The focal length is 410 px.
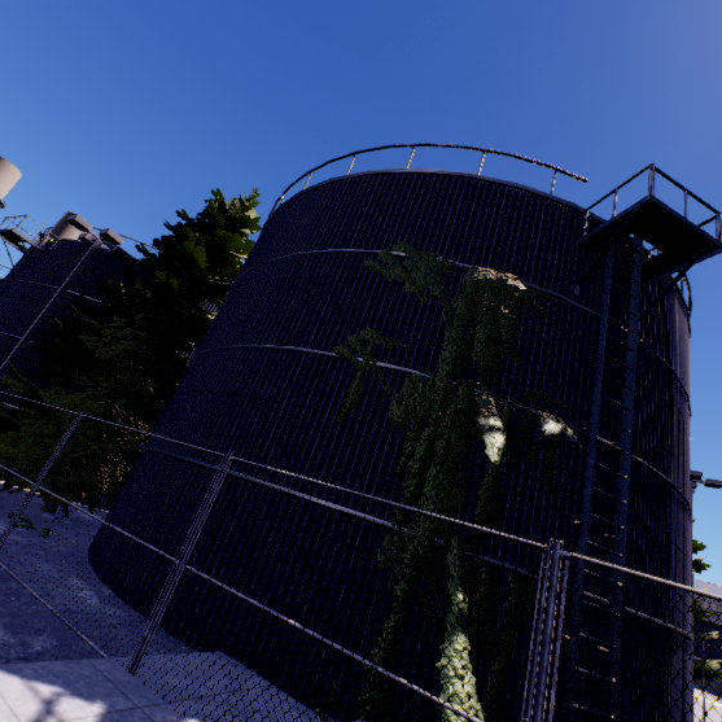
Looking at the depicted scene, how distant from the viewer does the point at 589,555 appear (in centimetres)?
819

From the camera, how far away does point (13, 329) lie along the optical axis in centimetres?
2152

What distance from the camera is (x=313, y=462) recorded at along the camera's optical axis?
28.1ft

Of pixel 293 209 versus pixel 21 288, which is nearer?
pixel 293 209

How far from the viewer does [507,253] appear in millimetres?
10228

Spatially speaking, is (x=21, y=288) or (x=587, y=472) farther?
(x=21, y=288)

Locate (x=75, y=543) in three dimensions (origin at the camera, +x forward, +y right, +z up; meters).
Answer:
(12.16, -8.06, -5.15)

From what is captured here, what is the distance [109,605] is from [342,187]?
11.8 meters

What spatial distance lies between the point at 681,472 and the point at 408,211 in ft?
32.7

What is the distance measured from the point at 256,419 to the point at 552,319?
24.0 ft

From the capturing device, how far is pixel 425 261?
1022 cm

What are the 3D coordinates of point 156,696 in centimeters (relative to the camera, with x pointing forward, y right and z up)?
(532, -251, -411)

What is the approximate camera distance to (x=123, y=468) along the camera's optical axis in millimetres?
15232

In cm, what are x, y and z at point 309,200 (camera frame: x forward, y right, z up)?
(1342, -168, 528)

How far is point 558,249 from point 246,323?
8.56 m

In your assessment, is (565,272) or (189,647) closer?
(189,647)

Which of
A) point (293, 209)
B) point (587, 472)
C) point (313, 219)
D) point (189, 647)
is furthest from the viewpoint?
point (293, 209)

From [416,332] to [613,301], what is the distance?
497 cm

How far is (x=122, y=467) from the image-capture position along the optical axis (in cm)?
1520

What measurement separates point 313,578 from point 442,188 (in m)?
9.91

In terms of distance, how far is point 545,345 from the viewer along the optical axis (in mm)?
9442

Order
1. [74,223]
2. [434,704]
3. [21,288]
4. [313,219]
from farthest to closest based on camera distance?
1. [21,288]
2. [74,223]
3. [313,219]
4. [434,704]

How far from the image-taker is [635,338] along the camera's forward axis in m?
9.79
